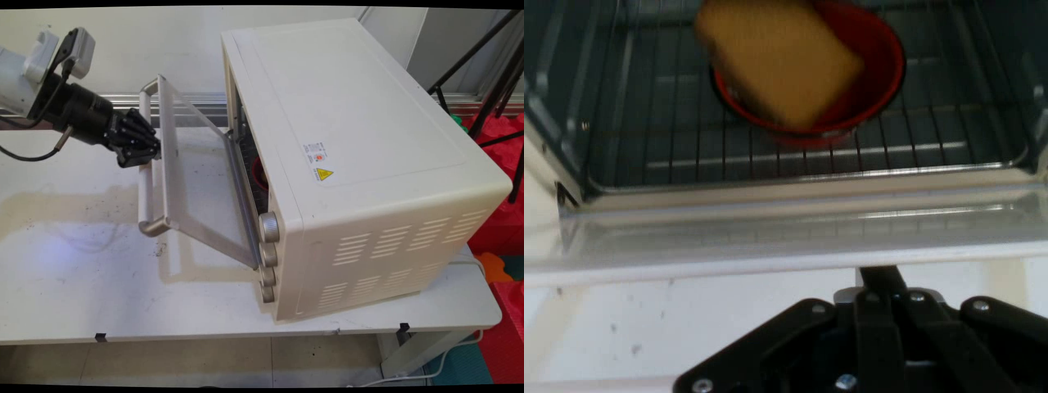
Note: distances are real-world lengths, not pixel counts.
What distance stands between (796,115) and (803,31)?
6.3 centimetres

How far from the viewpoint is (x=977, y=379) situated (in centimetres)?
9.5

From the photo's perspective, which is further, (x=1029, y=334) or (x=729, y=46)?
(x=729, y=46)

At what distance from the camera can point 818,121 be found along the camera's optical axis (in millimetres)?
376

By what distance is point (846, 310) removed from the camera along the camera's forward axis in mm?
139

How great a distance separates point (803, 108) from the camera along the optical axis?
37.3cm

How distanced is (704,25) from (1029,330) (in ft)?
1.012

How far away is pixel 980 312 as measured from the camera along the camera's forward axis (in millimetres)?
130

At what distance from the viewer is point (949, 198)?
0.387 meters

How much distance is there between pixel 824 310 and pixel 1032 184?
12.00 inches

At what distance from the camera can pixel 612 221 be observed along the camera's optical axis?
39.4 centimetres

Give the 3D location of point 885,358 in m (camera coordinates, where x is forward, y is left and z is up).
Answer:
(0.101, -0.020, -0.033)

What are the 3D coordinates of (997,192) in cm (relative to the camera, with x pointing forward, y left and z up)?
(38.5, -16.3, 0.2)

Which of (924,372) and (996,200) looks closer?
(924,372)

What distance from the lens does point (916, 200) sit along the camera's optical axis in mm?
387

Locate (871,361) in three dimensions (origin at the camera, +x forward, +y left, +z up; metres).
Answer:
(0.100, -0.017, -0.034)

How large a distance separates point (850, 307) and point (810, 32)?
11.09 inches

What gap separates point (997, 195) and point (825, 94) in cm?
15.4

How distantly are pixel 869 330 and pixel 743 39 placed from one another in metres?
0.297

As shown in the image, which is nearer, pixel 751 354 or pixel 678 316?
pixel 751 354

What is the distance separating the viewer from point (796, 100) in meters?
0.372
